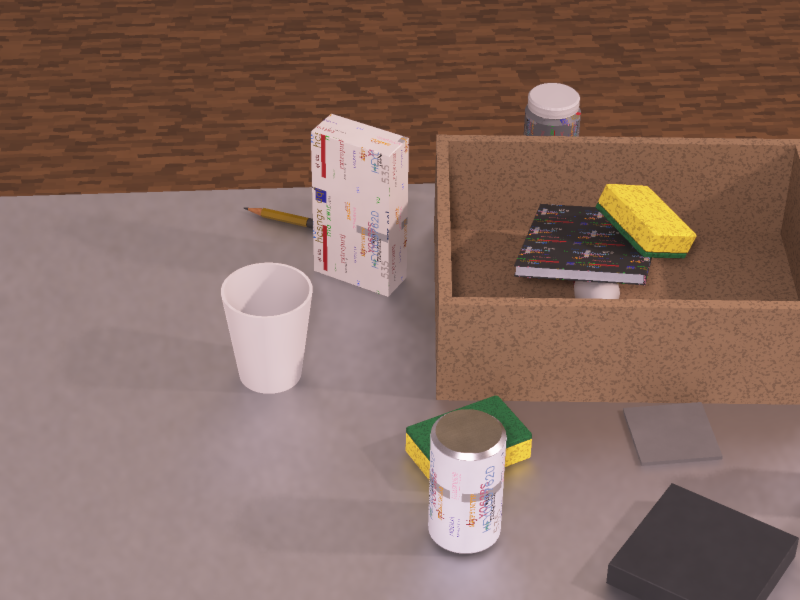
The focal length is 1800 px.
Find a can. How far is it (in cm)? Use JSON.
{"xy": [466, 480], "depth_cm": 156.0}
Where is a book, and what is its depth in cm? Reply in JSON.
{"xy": [579, 248], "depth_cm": 183.7}
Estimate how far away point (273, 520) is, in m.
1.652
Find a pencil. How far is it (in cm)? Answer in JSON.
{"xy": [283, 216], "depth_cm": 201.9}
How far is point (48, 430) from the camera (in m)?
1.746
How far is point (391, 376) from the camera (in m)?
1.815
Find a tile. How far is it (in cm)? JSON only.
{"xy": [672, 434], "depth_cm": 174.4}
